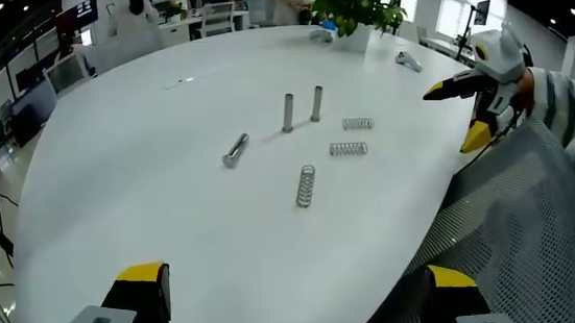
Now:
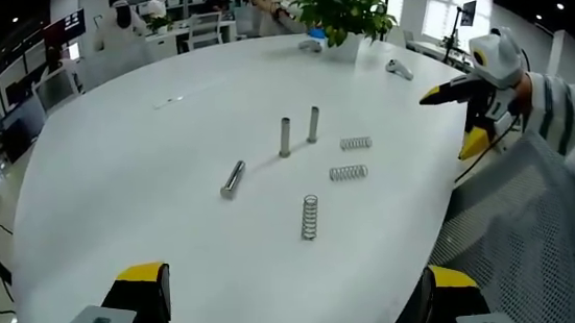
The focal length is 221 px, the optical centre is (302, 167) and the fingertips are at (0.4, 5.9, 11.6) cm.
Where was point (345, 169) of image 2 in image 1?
[345, 145]
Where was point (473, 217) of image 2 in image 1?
[472, 203]
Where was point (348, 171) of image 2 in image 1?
[347, 147]
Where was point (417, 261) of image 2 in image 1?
[413, 239]
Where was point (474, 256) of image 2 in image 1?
[471, 242]
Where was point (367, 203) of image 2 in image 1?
[365, 178]
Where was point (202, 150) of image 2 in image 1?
[208, 125]
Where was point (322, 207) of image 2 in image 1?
[319, 180]
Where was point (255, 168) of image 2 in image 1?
[258, 142]
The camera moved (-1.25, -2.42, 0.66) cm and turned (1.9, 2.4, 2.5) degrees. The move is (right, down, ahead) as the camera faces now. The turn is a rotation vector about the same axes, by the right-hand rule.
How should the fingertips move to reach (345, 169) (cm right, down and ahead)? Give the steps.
Same point in image 1: (345, 145)
Lens distortion: small
With the camera's turn undone = (345, 145) rotated by (-1.9, -2.4, -2.5) degrees = (335, 151)
Disparity in y = 151 − 169 = -18 px
Pixels from centre = 151 − 167 = -16 px
Depth = (focal length × move down − pixels from centre × move ahead) / disparity = (221 × (-2.42) − (-16) × 0.66) / (-18) = (-534.82 − (-10.56)) / (-18) = -524.26 / (-18) = 29.1 cm
Right of the camera ≈ 5.8 cm
Down from the camera ≈ 0.2 cm
Offset = (right, down, depth) − fingertips = (5.8, 0.2, 29.1) − (0.4, 5.9, 11.6) = (5.4, -5.7, 17.5) cm
Between the fingers? no
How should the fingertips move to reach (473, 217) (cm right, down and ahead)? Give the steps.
Same point in image 1: (472, 203)
Lens distortion: too large to triangulate
Estimated depth ≈ 23.7 cm
Right of the camera ≈ 24.1 cm
Down from the camera ≈ 7.0 cm
Offset = (right, down, depth) − fingertips = (24.1, 7.0, 23.7) − (0.4, 5.9, 11.6) = (23.7, 1.1, 12.1) cm
Between the fingers? no
